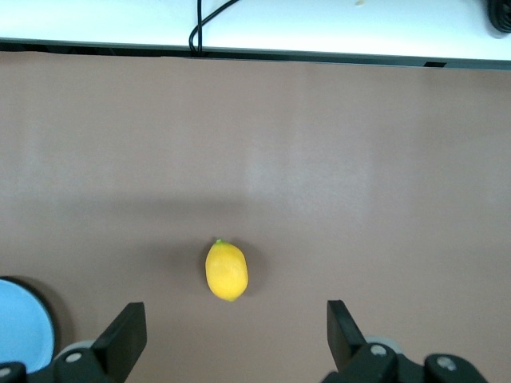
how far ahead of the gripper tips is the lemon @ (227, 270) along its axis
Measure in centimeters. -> Close to 26.5 centimeters.
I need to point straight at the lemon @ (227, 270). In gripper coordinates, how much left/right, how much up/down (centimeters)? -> Go 3.0 centimeters left and 8.2 centimeters down.
